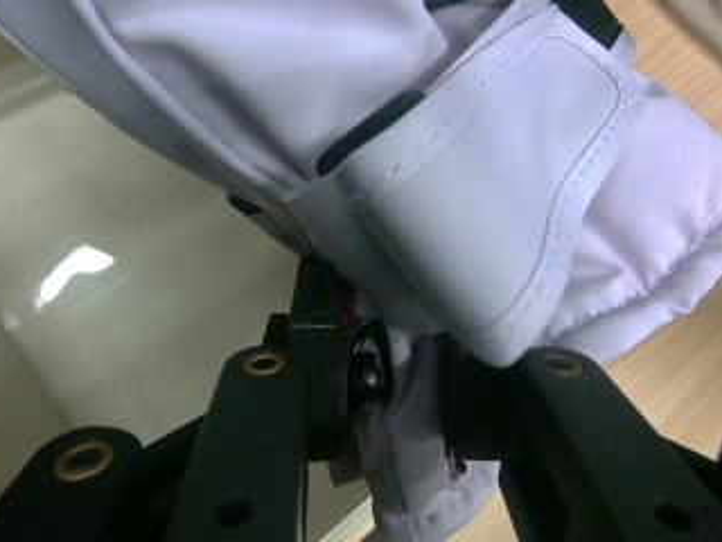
the surface at (420,414) depth: 87 mm
lens-to-surface at (294,145) distance: 76 mm
Distance (the surface at (43,387), the surface at (375,443)): 183 mm
sensor-to-surface at (612,220) distance: 96 mm
the surface at (310,163) depth value: 77 mm
the surface at (199,111) depth value: 78 mm
